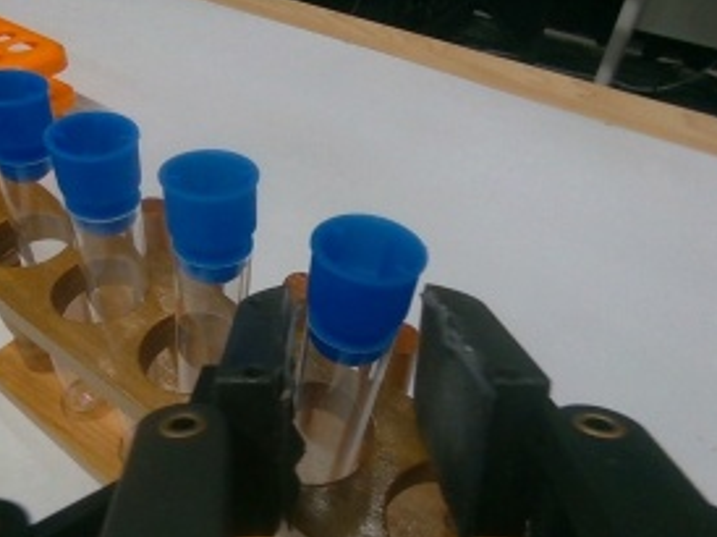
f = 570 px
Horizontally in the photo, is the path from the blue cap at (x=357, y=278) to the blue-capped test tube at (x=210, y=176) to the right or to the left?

left

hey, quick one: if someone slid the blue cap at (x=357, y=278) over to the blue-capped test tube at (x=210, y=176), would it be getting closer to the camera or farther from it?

farther

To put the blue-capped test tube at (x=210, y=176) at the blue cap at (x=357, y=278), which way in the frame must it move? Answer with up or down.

down

